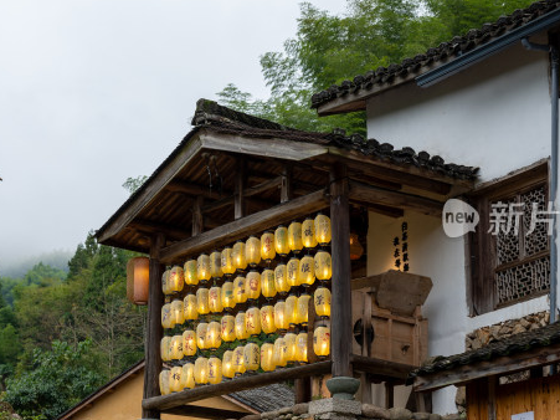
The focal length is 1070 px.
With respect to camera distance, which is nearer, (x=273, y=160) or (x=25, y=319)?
(x=273, y=160)

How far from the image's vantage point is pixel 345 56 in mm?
24159

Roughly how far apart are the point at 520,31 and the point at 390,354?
4.82 meters

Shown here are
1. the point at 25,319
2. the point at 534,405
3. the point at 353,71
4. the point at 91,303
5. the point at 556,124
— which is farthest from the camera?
the point at 25,319

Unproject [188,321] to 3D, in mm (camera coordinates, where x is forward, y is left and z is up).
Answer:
(17976, 1545, -1869)

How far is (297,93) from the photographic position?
2803cm

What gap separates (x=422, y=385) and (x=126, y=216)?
6796mm

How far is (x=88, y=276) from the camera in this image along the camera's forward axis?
41602 millimetres

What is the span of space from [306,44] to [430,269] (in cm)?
1028

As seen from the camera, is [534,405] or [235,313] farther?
[235,313]

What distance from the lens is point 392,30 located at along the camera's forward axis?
25514mm

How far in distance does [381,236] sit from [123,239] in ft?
14.7

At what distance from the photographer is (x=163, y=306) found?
17.9 metres

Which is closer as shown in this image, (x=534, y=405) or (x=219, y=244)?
(x=534, y=405)

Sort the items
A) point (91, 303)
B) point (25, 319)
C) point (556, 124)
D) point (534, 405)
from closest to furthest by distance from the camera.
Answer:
point (534, 405), point (556, 124), point (91, 303), point (25, 319)

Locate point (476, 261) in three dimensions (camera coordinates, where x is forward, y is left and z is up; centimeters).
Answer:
(1580, -285, -75)

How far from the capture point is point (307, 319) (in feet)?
50.1

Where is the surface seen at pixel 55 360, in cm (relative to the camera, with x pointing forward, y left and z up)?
(2868, 607, -408)

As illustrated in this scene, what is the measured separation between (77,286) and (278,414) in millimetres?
27535

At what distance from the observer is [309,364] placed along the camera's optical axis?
14.9 metres

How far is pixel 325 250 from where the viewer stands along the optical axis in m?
15.4

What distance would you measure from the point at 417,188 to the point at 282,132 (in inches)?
87.8

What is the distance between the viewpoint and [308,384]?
683 inches
